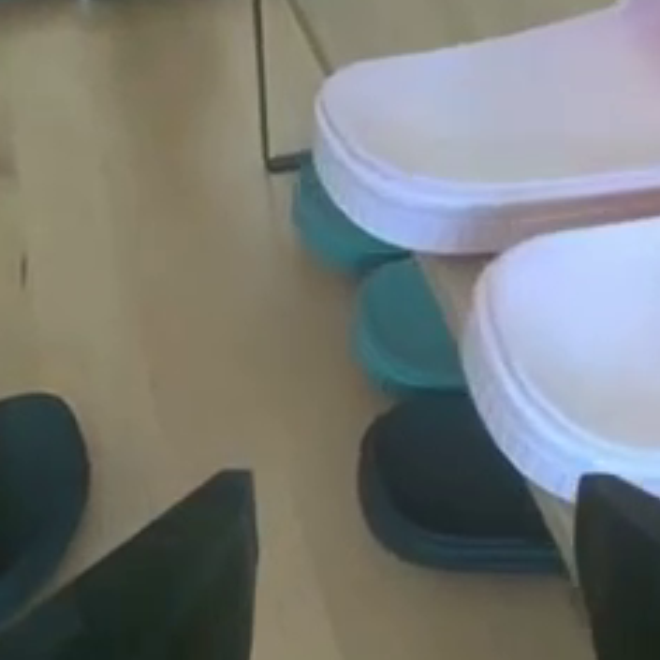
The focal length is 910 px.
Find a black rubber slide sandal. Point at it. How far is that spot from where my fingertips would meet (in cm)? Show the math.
Where the fingertips would meet: at (426, 524), depth ≈ 10.9 cm
Black rubber slide sandal: at (447, 501), depth ≈ 36.3 cm
Forward = object depth − fingertip depth = 36.3 − 10.9 = 25.4 cm
Right of the fingertips ≈ 3.3 cm
Down from the fingertips ≈ 3.4 cm
Straight-line distance = √(forward² + right² + down²) = √(25.4² + 3.3² + 3.4²) = 25.8 cm
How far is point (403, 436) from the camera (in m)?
0.383
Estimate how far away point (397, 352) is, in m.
0.410
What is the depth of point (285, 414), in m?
0.424
